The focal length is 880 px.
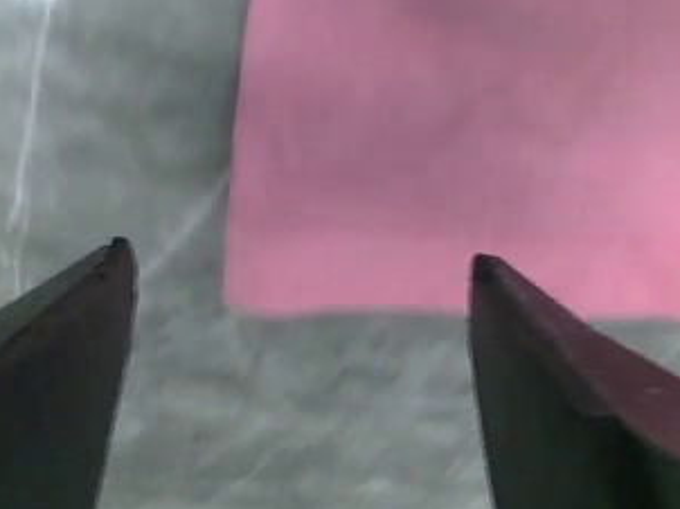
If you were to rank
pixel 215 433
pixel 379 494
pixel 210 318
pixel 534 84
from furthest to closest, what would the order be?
pixel 379 494, pixel 215 433, pixel 210 318, pixel 534 84

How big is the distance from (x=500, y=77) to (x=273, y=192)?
5.9cm

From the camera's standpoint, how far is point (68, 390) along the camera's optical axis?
11.5 centimetres

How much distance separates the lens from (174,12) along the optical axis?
18.0 centimetres

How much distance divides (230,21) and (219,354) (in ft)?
0.29

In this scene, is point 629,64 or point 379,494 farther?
point 379,494

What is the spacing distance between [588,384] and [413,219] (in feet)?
0.41

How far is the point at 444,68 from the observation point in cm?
19.5

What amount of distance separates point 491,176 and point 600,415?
13.4 cm

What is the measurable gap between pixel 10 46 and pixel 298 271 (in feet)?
0.28

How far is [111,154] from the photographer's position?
19.5cm

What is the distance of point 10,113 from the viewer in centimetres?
18.7

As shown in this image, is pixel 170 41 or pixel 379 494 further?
pixel 379 494

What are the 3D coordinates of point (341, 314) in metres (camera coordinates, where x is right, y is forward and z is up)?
(0.000, 0.228, -0.015)

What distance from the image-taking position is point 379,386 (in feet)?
0.80

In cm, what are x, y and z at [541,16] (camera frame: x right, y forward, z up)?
(4.5, 19.2, 5.3)

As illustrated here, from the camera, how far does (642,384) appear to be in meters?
0.09

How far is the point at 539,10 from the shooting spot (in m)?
0.19

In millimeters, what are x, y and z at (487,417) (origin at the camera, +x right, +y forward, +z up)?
(22, 135, -24)

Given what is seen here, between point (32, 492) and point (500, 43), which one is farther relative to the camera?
point (500, 43)

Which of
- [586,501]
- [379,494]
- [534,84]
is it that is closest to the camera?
[586,501]

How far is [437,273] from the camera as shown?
226 millimetres
